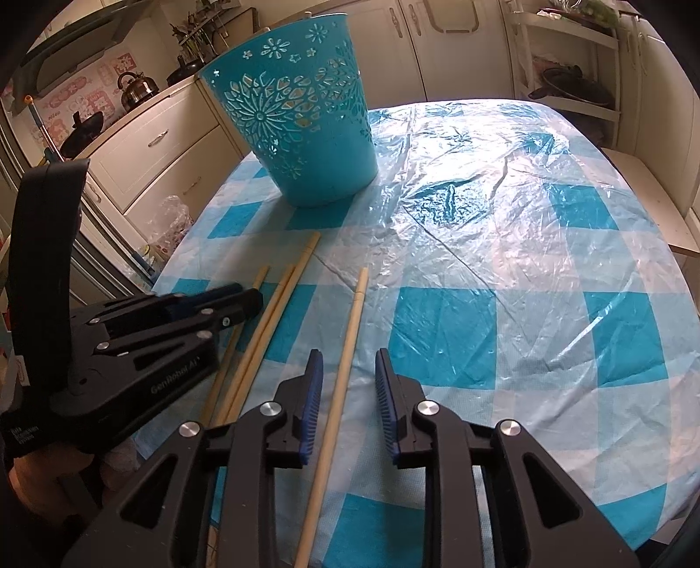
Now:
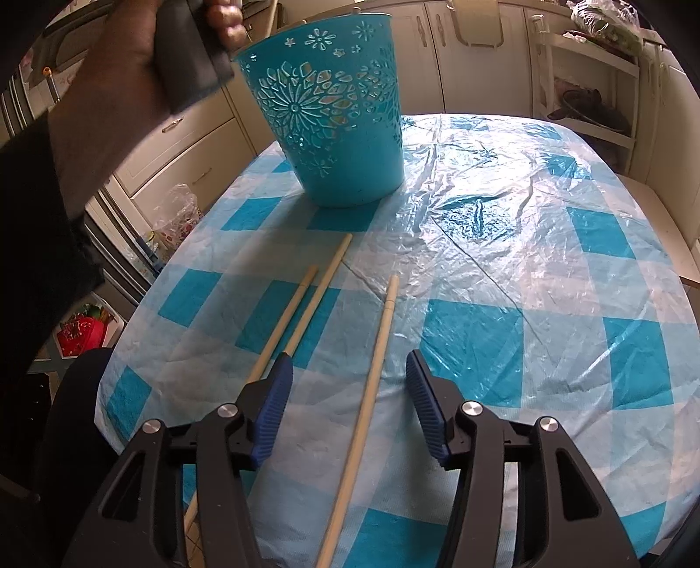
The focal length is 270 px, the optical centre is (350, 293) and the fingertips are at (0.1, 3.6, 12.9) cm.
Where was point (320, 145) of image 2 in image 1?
[288, 149]
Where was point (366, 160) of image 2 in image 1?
[335, 158]
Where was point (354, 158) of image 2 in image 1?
[323, 157]
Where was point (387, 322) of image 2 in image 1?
[356, 313]
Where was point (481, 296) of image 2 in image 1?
[452, 280]
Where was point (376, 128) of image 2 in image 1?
[340, 126]
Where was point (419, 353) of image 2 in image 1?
[384, 349]
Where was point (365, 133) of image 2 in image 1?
[331, 132]
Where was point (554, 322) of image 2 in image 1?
[529, 300]
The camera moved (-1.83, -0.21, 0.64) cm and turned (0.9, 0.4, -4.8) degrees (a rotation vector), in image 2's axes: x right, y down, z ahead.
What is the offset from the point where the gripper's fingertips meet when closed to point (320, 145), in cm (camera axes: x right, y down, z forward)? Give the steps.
In image 1: (288, 149)
Lens distortion: too large to triangulate
Depth by eye ≈ 18.9 cm
Right of the camera ≈ -2.4 cm
Down from the camera ≈ -11.7 cm
Offset = (right, down, depth) − fingertips = (-2.4, -11.7, 18.9) − (0.1, 3.6, 12.9) = (-2.5, -15.3, 6.0) cm
Between the fingers? no
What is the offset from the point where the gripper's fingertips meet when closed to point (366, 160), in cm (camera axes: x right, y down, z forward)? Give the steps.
In image 1: (335, 158)
Lens distortion: too large to triangulate
Depth by eye ≈ 20.3 cm
Right of the camera ≈ 1.3 cm
Down from the camera ≈ -11.0 cm
Offset = (right, down, depth) − fingertips = (1.3, -11.0, 20.3) − (0.1, 3.6, 12.9) = (1.2, -14.6, 7.4) cm
Between the fingers? no
